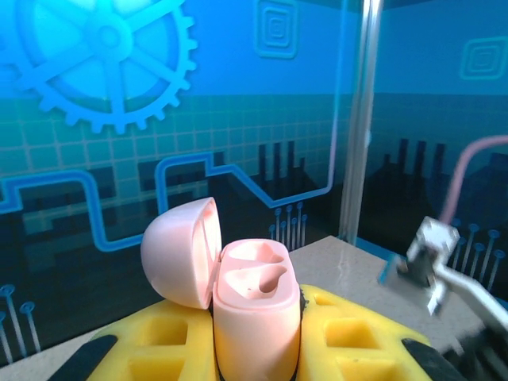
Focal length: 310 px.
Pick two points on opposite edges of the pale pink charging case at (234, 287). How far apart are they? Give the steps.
Actual size ≈ 4.6 cm
Opposite edges: (173, 208), (296, 366)
Size in the image = √((296 − 173)² + (366 − 208)²) = 200 px
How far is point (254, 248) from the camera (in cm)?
9.5
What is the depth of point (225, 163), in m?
0.642
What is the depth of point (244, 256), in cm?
9.2
